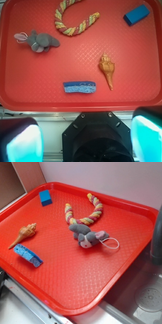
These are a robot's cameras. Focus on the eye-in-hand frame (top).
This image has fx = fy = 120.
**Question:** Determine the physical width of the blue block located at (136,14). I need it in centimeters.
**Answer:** 3.2 cm

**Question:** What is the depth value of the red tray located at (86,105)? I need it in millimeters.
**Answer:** 272 mm

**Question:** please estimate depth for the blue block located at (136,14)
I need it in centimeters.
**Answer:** 29.8 cm

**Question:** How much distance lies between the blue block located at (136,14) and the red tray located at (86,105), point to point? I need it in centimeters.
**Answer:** 25.9 cm

